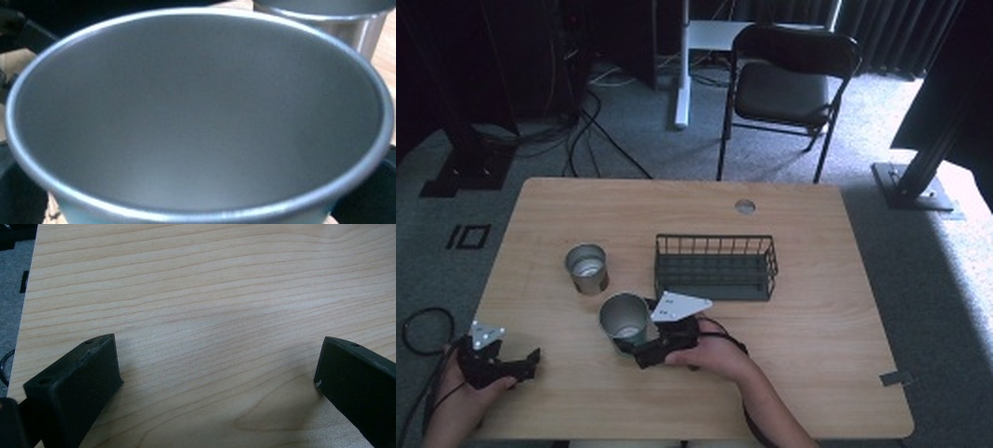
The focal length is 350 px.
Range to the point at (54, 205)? 19.0 centimeters.
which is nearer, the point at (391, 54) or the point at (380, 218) The point at (380, 218).
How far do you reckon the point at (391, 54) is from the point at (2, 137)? 33.1 centimeters.
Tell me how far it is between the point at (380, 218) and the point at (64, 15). 104.2 centimeters.
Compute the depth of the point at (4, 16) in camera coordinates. 27.0 centimeters.
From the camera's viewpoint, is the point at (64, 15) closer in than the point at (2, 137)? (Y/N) N.
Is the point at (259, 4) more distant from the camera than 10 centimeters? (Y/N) Y.
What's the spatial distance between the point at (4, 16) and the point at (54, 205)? 16.9 centimeters.
